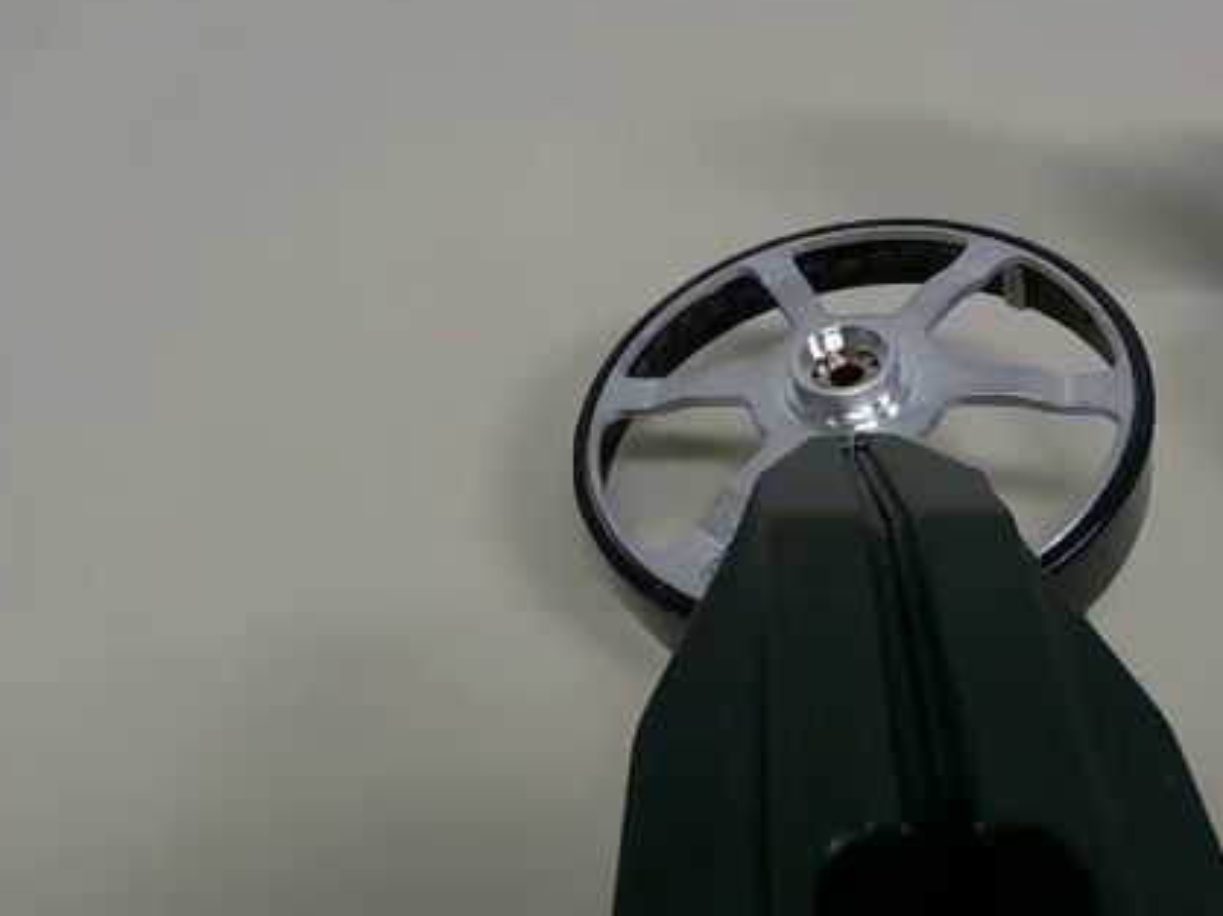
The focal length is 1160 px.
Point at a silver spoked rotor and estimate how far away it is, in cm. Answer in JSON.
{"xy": [849, 376], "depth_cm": 15.9}
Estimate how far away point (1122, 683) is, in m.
0.067
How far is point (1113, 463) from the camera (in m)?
0.150
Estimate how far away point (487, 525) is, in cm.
17.8
